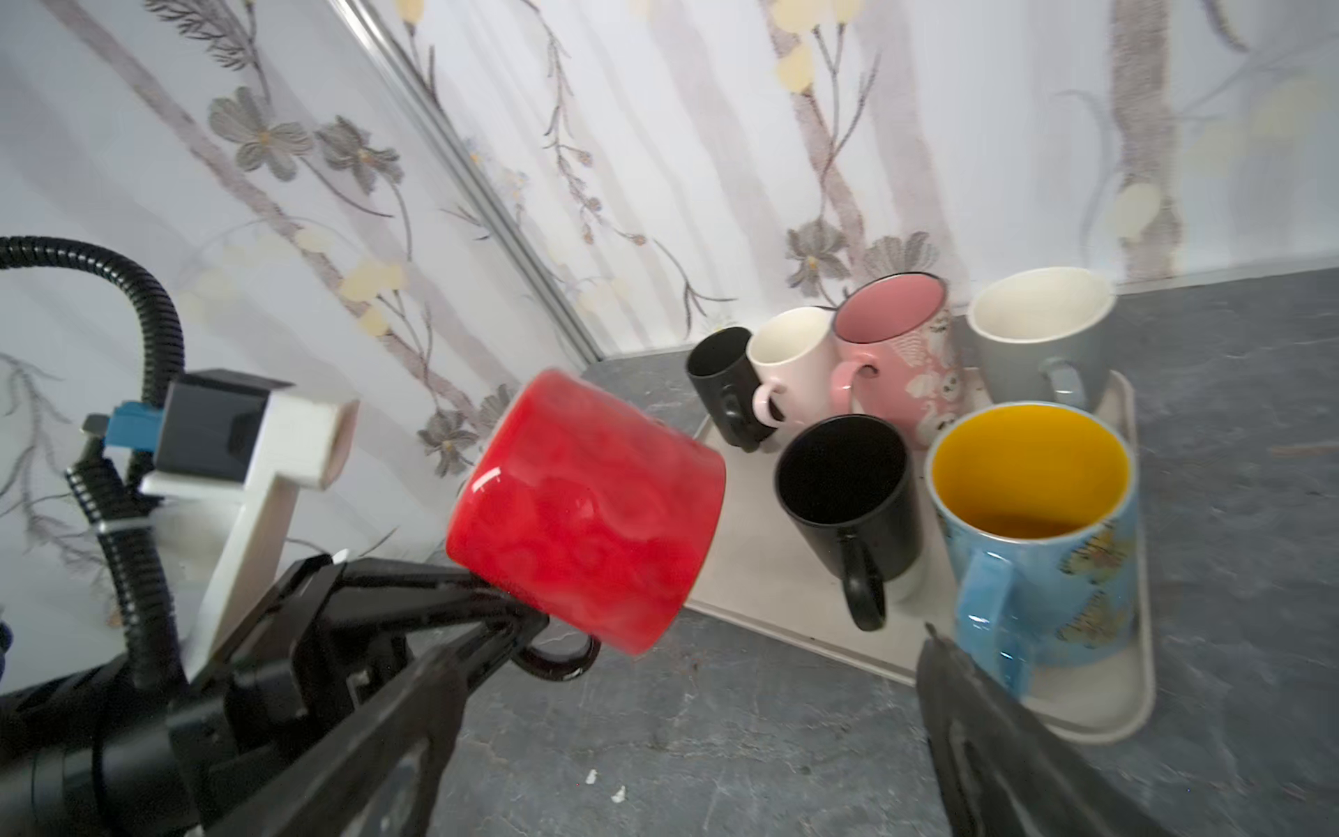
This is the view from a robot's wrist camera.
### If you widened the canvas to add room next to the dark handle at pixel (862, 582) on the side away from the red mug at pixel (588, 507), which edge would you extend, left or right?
right

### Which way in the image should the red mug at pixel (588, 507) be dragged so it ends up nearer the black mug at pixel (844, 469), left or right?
right

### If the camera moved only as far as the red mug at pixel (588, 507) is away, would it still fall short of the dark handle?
yes

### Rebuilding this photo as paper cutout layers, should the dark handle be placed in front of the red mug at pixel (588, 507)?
no

